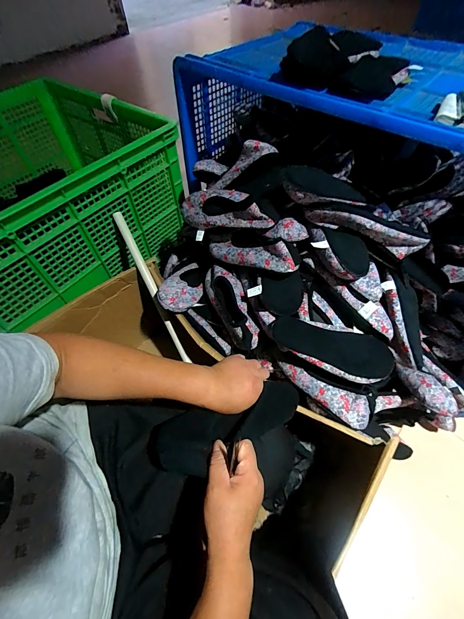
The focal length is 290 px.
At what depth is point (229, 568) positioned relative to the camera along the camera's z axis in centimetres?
30.2

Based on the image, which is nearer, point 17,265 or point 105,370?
point 105,370

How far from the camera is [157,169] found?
80.8 centimetres

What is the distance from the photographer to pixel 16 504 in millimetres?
253

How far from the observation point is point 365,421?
574mm

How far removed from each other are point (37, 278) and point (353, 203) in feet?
2.435

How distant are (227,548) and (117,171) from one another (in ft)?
2.535

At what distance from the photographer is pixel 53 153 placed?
3.736 ft

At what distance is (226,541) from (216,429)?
125 millimetres

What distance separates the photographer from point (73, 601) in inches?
10.92

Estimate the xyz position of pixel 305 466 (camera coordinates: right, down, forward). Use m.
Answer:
(0.181, 0.386, 0.715)

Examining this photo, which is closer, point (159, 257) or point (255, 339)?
point (255, 339)

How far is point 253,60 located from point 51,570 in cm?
100.8

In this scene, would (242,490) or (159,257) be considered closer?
(242,490)

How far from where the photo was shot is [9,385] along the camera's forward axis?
29.1 centimetres

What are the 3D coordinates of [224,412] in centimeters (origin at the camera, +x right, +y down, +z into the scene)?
(-1.1, 15.3, 43.2)

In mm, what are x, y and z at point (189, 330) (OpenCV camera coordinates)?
(-102, 52, 699)

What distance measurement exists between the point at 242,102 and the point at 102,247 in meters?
0.600

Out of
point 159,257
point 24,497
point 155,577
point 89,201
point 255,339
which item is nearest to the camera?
point 24,497

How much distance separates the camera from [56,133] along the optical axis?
3.631 feet

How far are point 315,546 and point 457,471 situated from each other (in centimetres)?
54.3

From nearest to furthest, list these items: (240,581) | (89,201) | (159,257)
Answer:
(240,581) < (89,201) < (159,257)

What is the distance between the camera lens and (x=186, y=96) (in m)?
0.757
